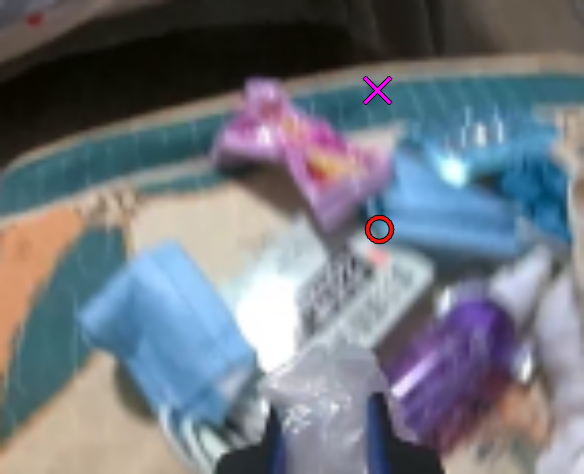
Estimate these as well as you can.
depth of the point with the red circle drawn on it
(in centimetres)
21 cm

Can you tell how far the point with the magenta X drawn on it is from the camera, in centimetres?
31 cm

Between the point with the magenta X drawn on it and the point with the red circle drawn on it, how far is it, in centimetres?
14 cm

